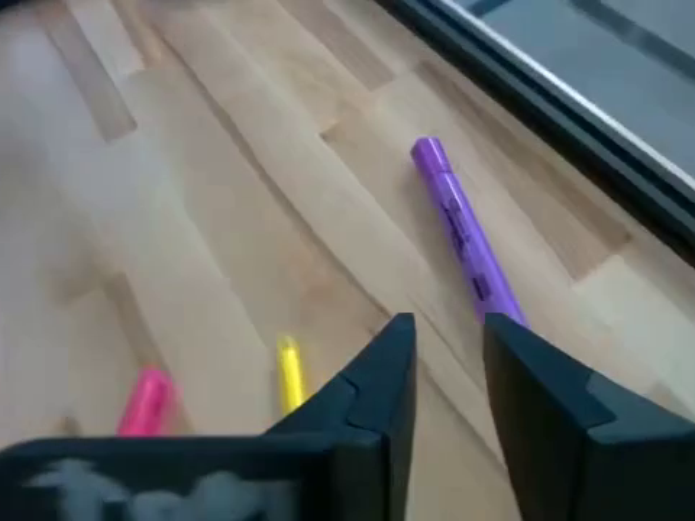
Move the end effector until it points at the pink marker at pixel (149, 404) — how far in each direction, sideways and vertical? left by 130 mm and down by 81 mm
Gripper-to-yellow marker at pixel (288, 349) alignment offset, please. left by 67 mm and down by 59 mm
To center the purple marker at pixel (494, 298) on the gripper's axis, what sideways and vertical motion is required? right by 25 mm and down by 33 mm
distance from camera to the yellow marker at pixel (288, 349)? 214 mm
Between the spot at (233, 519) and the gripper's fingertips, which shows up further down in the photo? the spot at (233, 519)
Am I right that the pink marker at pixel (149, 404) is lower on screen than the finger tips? yes
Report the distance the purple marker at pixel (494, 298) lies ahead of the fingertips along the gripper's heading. 90 mm
